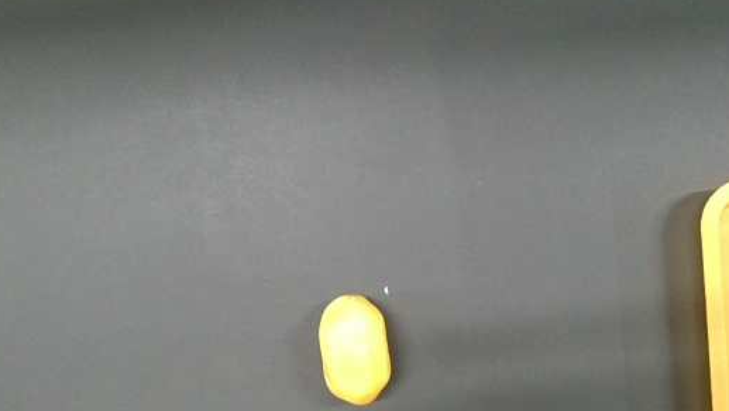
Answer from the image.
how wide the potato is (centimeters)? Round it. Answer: 6 cm
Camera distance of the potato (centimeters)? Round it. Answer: 44 cm
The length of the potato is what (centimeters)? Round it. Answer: 9 cm
